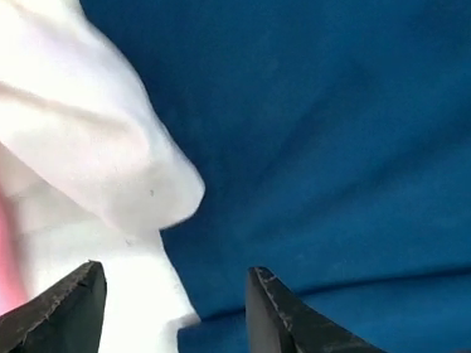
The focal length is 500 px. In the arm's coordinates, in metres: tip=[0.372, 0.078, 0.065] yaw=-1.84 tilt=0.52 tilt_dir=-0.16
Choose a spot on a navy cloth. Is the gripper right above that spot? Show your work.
Navy cloth: pixel (378, 85)
Going straight down, the gripper lands at: (186, 218)
Gap right in the picture ~ 0.067 m
Gap up in the picture ~ 0.052 m
Picture right, in the arm's axes = (cos(yaw), sin(yaw)) = (cos(-1.84), sin(-1.84)) = (-0.266, -0.964)
Picture up, in the arm's axes = (-sin(yaw), cos(yaw)) = (0.964, -0.266)
Move = gap right * picture right + gap up * picture up = 0.067 * (-0.266, -0.964) + 0.052 * (0.964, -0.266) = (0.032, -0.078) m
New position = tip + move = (0.372, 0.078) + (0.032, -0.078) = (0.404, 0.000) m
Distance to move = sqrt(0.032**2 + (-0.078)**2) = 0.084 m
Lined up (within 0.02 m)? 0.084 >= 0.02, so no
